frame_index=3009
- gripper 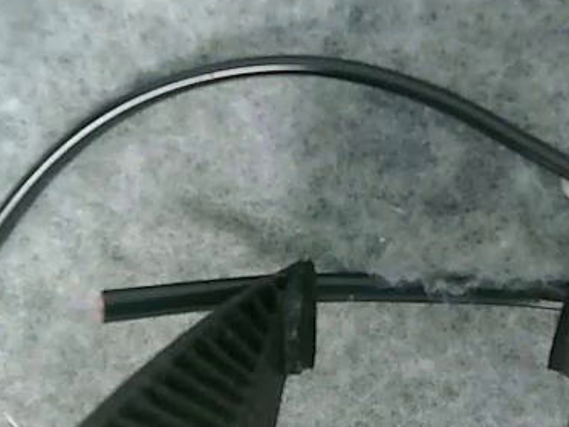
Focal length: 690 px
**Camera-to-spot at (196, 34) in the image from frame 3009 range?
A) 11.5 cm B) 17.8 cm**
A) 11.5 cm

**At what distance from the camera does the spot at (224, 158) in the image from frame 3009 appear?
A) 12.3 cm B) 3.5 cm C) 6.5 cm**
A) 12.3 cm

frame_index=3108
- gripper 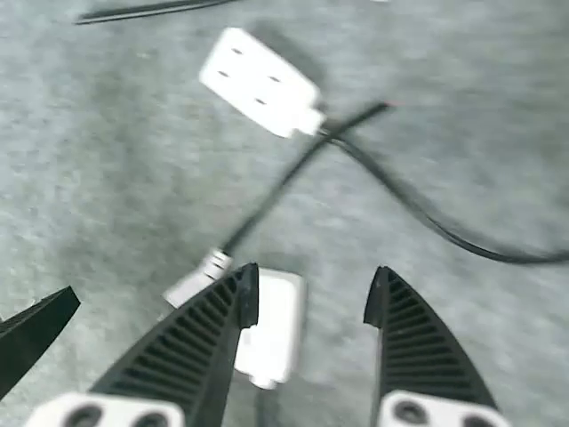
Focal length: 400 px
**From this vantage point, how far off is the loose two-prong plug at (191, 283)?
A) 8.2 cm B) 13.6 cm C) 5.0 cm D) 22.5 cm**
D) 22.5 cm

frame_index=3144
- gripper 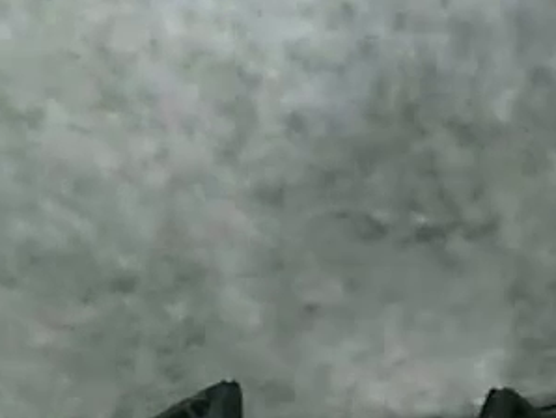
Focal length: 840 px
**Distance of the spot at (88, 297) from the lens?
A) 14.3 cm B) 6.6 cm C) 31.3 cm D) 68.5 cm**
A) 14.3 cm

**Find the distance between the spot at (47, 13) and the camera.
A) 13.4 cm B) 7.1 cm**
A) 13.4 cm

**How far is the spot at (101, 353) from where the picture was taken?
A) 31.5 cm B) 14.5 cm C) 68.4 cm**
B) 14.5 cm

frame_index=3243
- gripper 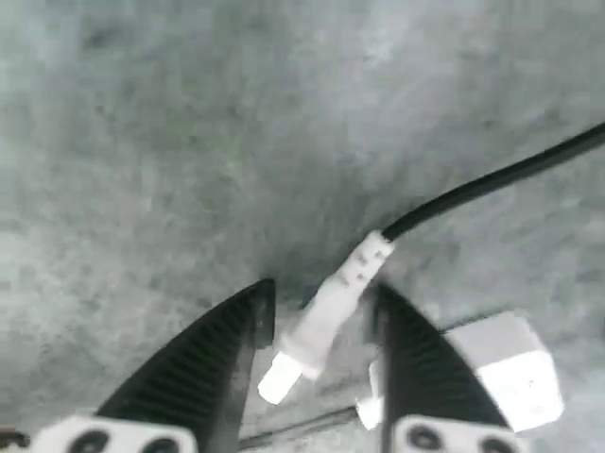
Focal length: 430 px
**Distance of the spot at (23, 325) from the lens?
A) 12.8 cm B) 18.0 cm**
A) 12.8 cm

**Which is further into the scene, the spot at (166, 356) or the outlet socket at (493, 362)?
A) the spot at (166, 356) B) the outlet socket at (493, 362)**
B) the outlet socket at (493, 362)

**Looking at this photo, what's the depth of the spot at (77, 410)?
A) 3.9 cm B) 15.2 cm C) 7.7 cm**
B) 15.2 cm

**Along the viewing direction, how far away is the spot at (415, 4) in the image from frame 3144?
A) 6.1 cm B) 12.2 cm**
B) 12.2 cm

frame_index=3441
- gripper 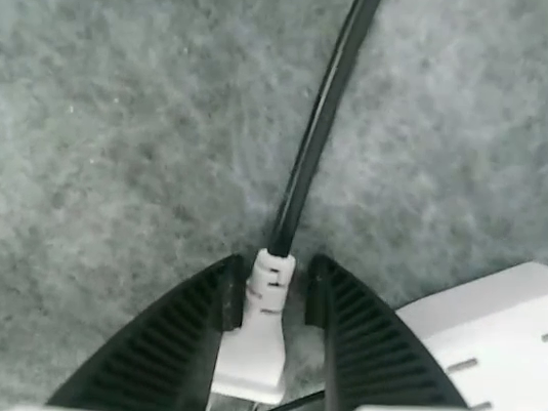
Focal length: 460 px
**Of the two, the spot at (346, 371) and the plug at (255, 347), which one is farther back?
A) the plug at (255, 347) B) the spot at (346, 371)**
A) the plug at (255, 347)

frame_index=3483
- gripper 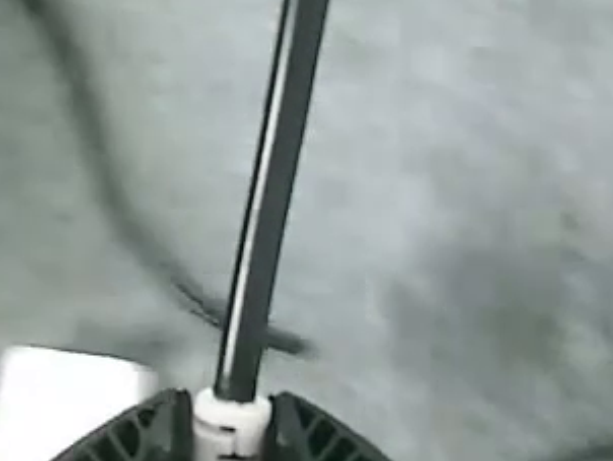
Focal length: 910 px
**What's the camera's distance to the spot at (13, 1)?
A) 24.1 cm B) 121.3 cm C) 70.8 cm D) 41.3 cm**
A) 24.1 cm

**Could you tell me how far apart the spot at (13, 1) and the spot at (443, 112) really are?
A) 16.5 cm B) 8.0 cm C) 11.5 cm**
C) 11.5 cm

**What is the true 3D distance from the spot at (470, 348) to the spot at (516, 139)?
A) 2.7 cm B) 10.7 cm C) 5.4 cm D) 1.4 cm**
C) 5.4 cm

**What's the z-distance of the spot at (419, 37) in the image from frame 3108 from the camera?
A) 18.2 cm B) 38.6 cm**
A) 18.2 cm

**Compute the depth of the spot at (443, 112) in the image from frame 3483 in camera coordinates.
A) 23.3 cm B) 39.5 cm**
A) 23.3 cm

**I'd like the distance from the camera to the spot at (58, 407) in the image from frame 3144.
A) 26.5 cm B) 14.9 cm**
B) 14.9 cm

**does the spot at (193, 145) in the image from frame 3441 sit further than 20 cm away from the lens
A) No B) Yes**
A) No

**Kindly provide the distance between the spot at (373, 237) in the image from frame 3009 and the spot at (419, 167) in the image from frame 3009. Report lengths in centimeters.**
1.6 cm

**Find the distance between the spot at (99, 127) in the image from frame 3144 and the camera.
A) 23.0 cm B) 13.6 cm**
B) 13.6 cm

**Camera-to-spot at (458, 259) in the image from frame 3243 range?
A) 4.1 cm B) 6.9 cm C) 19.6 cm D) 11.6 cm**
D) 11.6 cm

